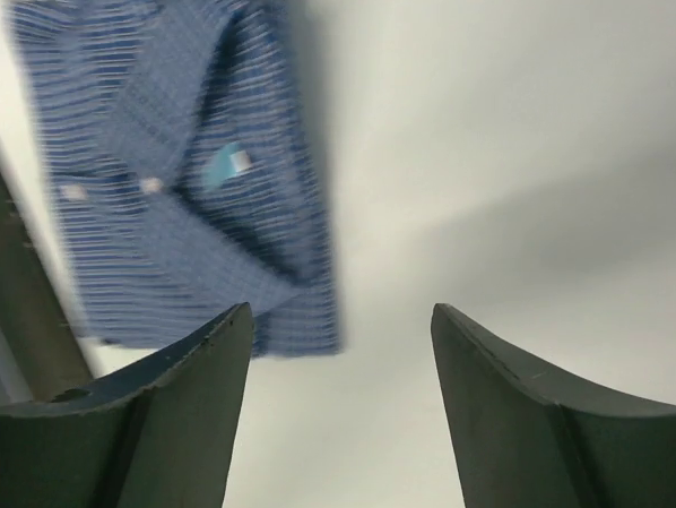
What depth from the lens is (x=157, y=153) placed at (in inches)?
11.03

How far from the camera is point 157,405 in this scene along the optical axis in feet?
0.252

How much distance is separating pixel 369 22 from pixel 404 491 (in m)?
0.302

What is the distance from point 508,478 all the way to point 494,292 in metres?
0.178

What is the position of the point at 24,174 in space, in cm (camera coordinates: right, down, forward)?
(-27.4, -6.9, 38.8)

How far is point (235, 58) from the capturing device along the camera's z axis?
232 millimetres

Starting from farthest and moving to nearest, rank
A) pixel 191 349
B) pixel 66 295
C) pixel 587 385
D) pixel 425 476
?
pixel 66 295, pixel 425 476, pixel 191 349, pixel 587 385

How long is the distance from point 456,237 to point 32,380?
45.0cm

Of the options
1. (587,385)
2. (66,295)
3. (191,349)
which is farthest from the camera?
(66,295)

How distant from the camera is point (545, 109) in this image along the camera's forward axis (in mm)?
220

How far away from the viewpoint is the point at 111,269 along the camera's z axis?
338 millimetres

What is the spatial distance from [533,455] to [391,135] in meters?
0.207

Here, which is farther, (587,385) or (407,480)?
(407,480)

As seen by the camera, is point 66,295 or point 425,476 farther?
point 66,295

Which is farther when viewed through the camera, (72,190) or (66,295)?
(66,295)

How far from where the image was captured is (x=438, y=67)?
235mm

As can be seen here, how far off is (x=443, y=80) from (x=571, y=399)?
20.4 cm

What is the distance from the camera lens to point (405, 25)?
0.238 metres

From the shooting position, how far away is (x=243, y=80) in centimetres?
23.5

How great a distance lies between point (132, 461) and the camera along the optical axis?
0.068 m

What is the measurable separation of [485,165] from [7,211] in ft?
1.369

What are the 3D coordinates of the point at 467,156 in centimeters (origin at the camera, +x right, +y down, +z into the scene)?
(6.9, -5.3, 23.9)

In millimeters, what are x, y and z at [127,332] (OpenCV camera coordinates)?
(-169, 62, 356)
